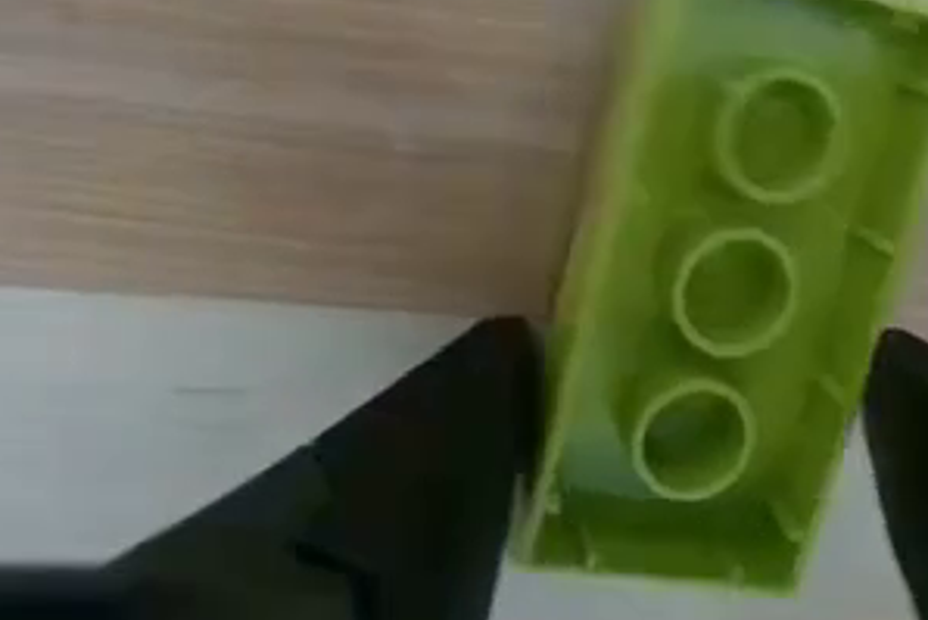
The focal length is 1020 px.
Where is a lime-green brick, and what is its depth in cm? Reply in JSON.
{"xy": [792, 66], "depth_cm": 9.4}
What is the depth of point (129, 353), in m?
0.096
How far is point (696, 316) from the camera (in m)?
0.097
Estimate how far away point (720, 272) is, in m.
0.096
